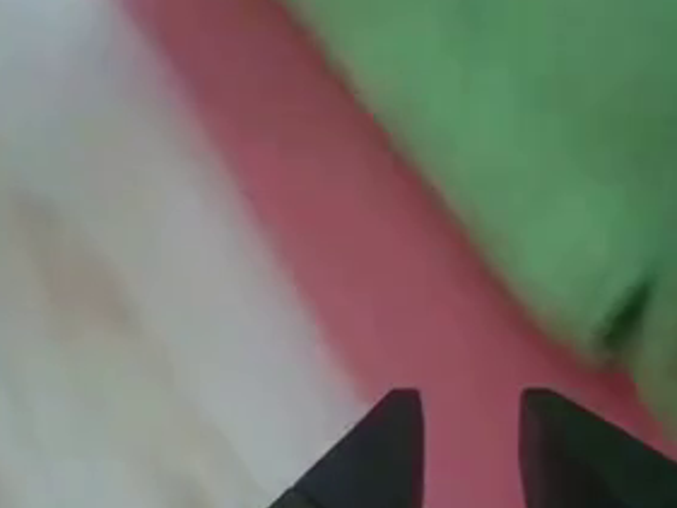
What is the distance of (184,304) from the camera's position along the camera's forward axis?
189 mm

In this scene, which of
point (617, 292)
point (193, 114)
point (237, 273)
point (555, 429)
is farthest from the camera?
point (193, 114)

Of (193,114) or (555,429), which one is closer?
(555,429)

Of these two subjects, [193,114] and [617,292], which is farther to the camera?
[193,114]

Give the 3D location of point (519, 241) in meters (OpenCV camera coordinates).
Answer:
(0.036, -0.002, 0.153)

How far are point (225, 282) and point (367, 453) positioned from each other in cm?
11.4

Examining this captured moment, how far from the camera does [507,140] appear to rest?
158mm

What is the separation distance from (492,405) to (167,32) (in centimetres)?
14.6

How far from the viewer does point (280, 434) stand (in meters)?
0.169

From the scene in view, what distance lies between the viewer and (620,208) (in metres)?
0.143

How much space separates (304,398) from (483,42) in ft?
0.281

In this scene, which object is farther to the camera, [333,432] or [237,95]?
[237,95]

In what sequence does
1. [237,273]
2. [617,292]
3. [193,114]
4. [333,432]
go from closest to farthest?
[617,292]
[333,432]
[237,273]
[193,114]

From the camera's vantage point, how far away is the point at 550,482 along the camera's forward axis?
0.304ft

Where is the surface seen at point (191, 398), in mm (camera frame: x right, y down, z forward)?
(-32, 33, 177)

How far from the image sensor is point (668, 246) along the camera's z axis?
0.137 m

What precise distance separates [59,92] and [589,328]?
164mm

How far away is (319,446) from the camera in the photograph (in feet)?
0.546

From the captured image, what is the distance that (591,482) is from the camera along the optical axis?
0.080m

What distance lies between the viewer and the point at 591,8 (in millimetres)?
151

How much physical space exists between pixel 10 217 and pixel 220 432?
86 millimetres

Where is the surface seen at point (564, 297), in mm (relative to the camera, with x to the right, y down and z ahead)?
(43, 8, 147)

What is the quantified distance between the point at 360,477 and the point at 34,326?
0.139m
